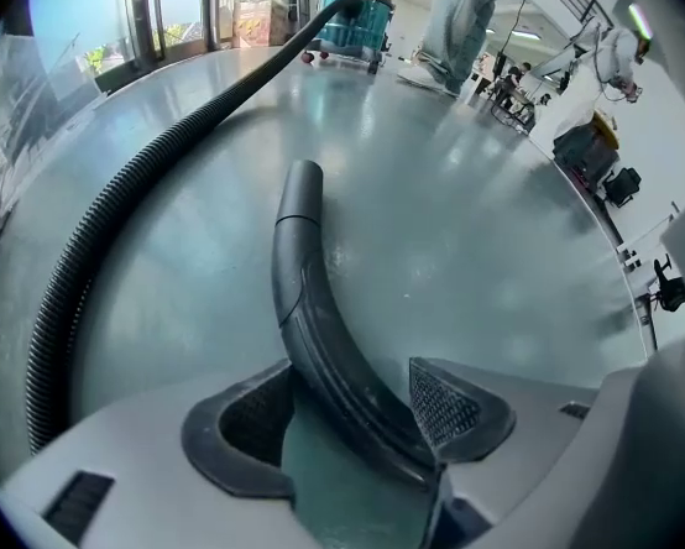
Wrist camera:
what depth is the spot at pixel column 213, row 333 at
Roughly is fine. Answer: The camera is 0.13 meters from the spot at pixel column 213, row 333.
Find the depth of the spot at pixel column 260, row 365. Roughly is fine. Answer: It's 0.14 meters away.
Along the viewing direction, how far away is the spot at pixel column 309, row 440? Roughly is fine. Answer: That's 0.11 meters.
What's the extra depth of the spot at pixel column 398, row 354 beyond the spot at pixel column 229, row 355? Roughly is fine. Answer: About 0.02 meters further away.
How far into the scene is the spot at pixel column 272, row 351, counting from the camera? Roughly is fine. Answer: Approximately 0.13 meters.
Estimate how far from the lens the spot at pixel column 257, row 275 is. Roughly is fine. Answer: I'd estimate 0.15 meters.
Measure how far the spot at pixel column 309, row 440 and the spot at pixel column 260, row 365 are from each other. Roughly is fine. Answer: Somewhere around 0.07 meters.
